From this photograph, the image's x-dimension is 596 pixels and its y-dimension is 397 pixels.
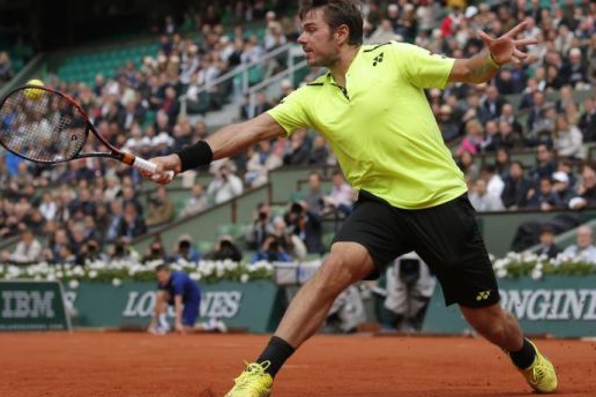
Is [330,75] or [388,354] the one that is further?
[388,354]

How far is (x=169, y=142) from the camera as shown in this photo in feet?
95.3

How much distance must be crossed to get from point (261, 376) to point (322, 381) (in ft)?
8.03

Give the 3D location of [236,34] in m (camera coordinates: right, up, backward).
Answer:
(-1.51, 4.03, -33.23)

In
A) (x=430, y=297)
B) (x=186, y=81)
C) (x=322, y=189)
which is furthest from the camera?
(x=186, y=81)

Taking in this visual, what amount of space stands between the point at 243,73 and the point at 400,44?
76.3 feet

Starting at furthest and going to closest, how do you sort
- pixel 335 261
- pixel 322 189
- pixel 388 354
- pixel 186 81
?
pixel 186 81 → pixel 322 189 → pixel 388 354 → pixel 335 261

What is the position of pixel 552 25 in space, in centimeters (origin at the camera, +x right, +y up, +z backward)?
(457, 310, -2443)

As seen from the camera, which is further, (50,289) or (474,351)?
(50,289)

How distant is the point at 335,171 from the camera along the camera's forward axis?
23527mm

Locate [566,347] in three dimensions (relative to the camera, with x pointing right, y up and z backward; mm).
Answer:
(2907, -1619, -14703)

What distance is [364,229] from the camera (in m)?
7.77

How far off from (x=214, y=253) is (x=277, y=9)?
14.2 m

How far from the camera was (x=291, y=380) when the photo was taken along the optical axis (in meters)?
9.90

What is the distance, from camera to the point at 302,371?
36.5 ft

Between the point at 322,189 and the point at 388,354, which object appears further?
the point at 322,189

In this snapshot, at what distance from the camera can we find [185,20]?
3828 cm

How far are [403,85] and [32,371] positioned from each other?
15.7 feet

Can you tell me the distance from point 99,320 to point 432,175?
16.2 meters

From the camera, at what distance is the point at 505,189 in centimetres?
2043

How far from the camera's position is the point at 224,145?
790 cm

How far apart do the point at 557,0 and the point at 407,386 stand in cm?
1811

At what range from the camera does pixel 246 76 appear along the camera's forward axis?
30.7 meters
